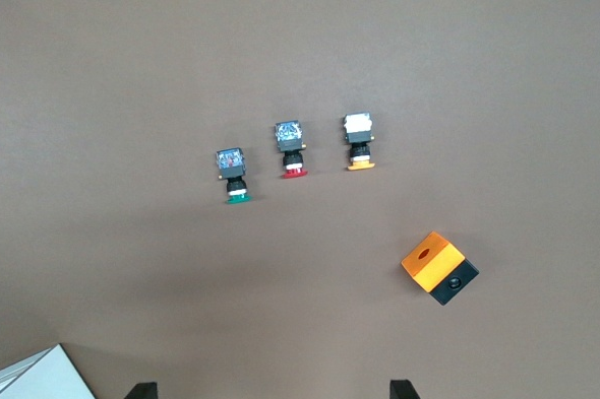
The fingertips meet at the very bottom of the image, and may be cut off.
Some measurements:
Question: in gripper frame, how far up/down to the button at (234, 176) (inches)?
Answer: up 4.4

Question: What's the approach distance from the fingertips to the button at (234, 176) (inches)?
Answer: 16.3

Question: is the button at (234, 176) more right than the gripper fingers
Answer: no

